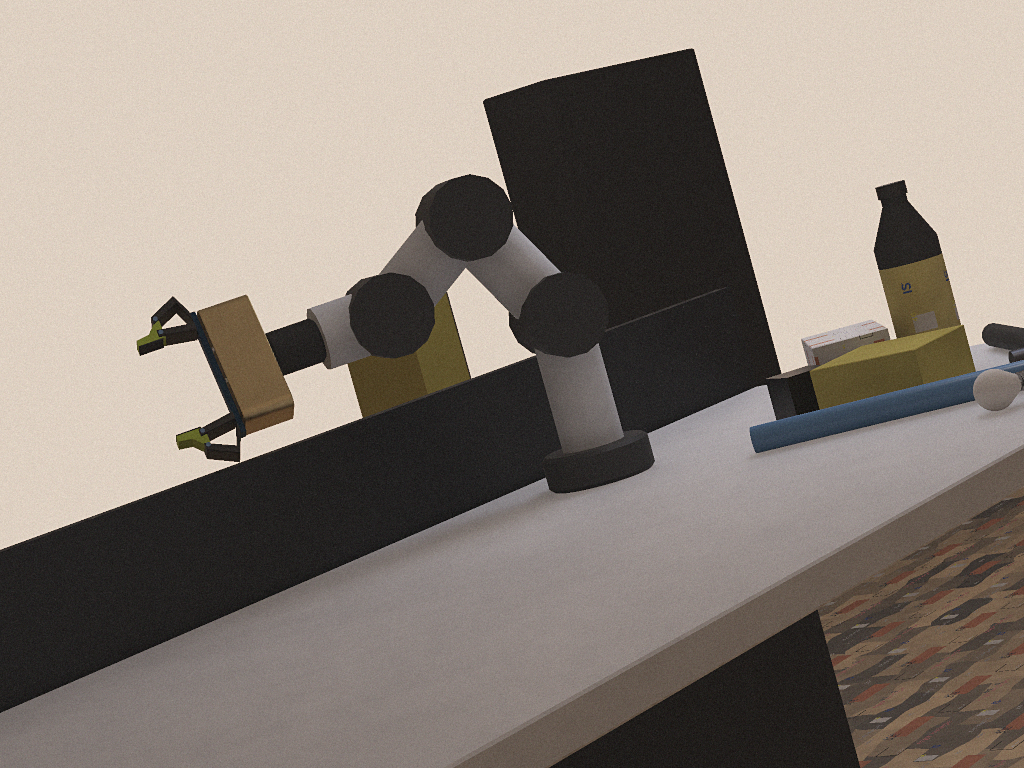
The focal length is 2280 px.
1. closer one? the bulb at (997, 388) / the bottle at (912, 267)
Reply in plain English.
Of the bulb at (997, 388) and the bottle at (912, 267), the one in front from the camera's view is the bulb.
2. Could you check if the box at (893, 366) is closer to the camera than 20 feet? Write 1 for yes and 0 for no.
1
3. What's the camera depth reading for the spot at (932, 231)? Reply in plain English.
The z-distance from the camera to the spot at (932, 231) is 7.4 feet.
